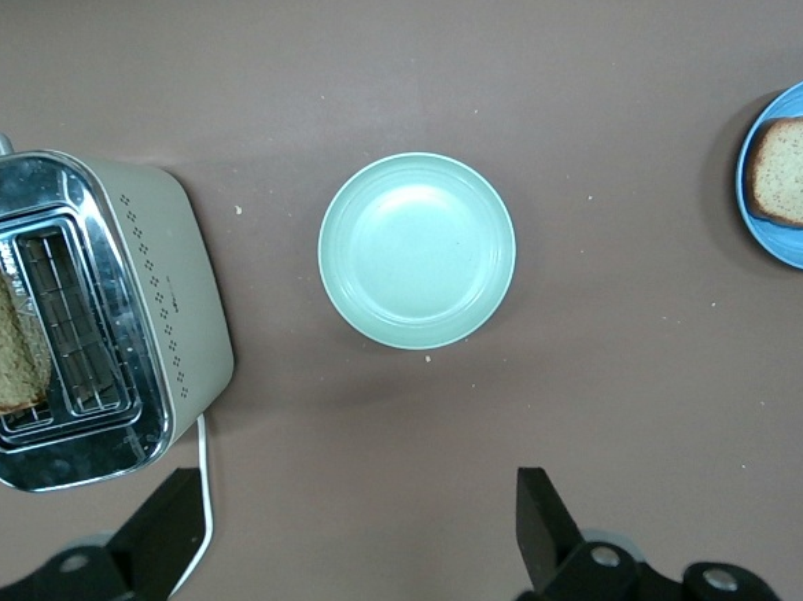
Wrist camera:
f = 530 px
1. If I draw an arrow from the gripper to the toaster, does it point right or left?
[A] right [B] left
[B] left
2. Which half of the picture (right or left) would you mask so that the toaster disappears?
[A] right [B] left
[B] left
